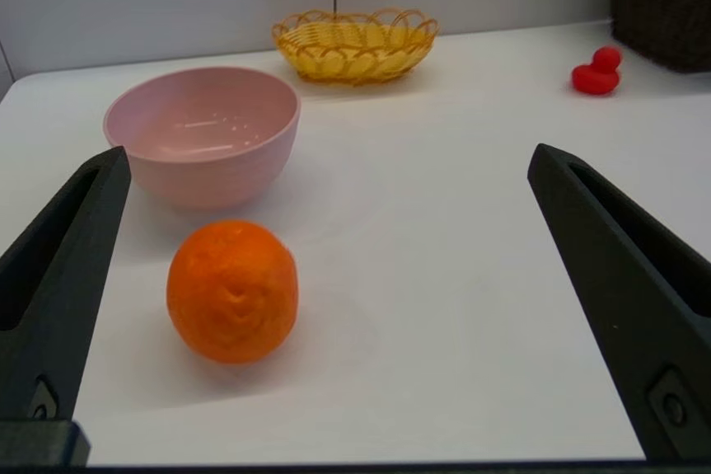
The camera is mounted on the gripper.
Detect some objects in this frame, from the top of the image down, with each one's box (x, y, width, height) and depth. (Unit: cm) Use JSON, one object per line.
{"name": "yellow woven basket", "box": [272, 8, 166, 78], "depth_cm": 62.7}
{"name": "red rubber duck", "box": [572, 46, 49, 49], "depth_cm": 54.1}
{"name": "pink bowl", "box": [103, 67, 198, 142], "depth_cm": 46.7}
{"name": "orange fruit", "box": [166, 220, 132, 144], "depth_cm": 27.1}

